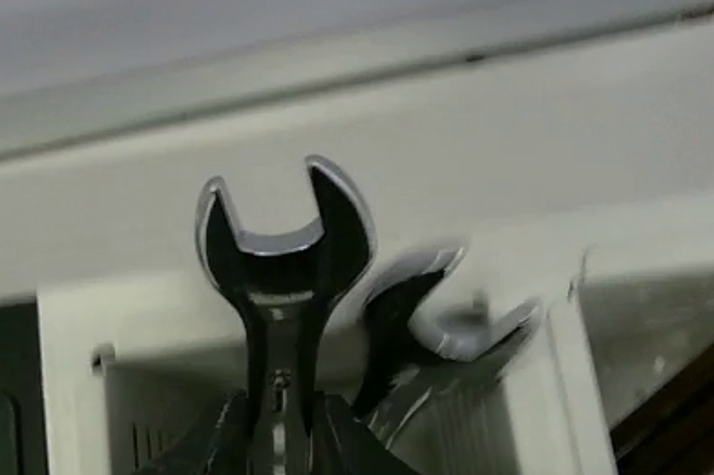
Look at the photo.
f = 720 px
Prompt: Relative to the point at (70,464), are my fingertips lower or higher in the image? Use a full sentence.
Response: In the image, the fingertips appear higher than the point at (70,464).

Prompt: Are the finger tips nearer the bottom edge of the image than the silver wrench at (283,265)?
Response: Yes.

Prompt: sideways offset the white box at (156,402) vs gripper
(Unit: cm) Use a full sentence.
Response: In the left-right direction, the white box at (156,402) is displaced from the claw by 2.5 cm to the left.

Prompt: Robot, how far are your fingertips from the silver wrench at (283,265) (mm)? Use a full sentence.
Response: Distance from the claw tips to the silver wrench at (283,265) is estimated at 40 mm.

